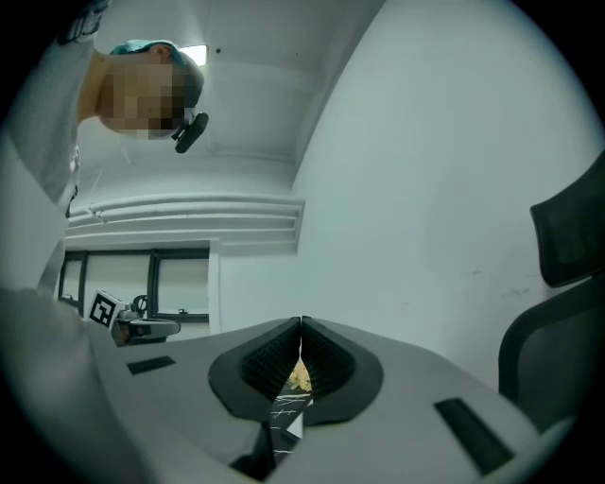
Would you say the spot at 227,181 is behind the spot at 220,285, depth-wise, from the camera's view?
A: Yes
B: No
A
how much deeper in the frame is the spot at 259,155 than the spot at 401,299
A: 1.54 meters
B: 3.19 meters
A
Of the spot at 247,231 and the spot at 342,130, which lies nearer to the camera?
A: the spot at 247,231
B: the spot at 342,130
B
From where this photo was taken, how far away is the spot at 277,293?
A: 1.58 meters
B: 2.91 meters
C: 5.38 meters
D: 0.86 meters
A
How far apart are the spot at 401,299 and the spot at 342,130 in real space, point to point?
A: 2.60 meters
B: 0.68 meters
C: 1.06 meters
D: 1.66 meters
C
distance the spot at 220,285 and the spot at 247,231
A: 0.71 meters
B: 0.44 meters
C: 1.16 meters
A
